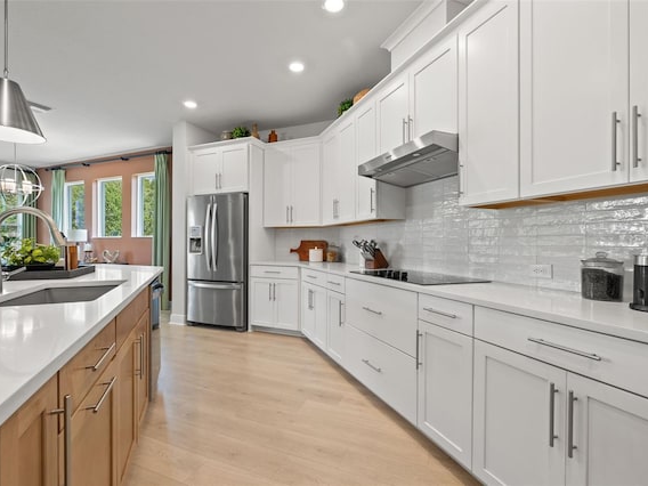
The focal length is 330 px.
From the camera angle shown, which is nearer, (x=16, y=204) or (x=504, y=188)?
(x=504, y=188)

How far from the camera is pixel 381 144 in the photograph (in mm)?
2807

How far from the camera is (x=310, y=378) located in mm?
2763

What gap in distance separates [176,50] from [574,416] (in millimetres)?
3624

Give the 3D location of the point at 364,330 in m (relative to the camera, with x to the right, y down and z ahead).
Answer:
(0.30, 0.65, 2.50)

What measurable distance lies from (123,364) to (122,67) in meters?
3.07

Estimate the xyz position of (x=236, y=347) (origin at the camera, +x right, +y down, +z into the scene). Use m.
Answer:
(-0.93, 1.11, 3.54)

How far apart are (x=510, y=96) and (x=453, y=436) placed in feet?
5.50

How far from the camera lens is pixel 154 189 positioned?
18.8ft

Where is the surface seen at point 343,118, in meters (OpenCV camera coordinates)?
(0.20, -1.29, 3.46)

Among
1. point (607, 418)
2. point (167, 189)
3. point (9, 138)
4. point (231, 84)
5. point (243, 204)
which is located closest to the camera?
point (607, 418)

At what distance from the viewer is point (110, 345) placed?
3.91 ft

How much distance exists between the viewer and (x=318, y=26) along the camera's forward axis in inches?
104

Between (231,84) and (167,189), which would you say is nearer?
(231,84)

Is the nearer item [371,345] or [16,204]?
[371,345]

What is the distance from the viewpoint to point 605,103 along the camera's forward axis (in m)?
1.28

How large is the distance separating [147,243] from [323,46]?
4793mm

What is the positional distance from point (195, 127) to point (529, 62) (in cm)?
435

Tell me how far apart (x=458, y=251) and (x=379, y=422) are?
129cm

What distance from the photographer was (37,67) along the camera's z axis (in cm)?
320

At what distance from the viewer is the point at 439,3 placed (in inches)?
88.7

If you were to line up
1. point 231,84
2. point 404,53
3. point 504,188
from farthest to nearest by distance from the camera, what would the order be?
point 231,84 > point 404,53 > point 504,188

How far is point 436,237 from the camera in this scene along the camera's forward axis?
269cm
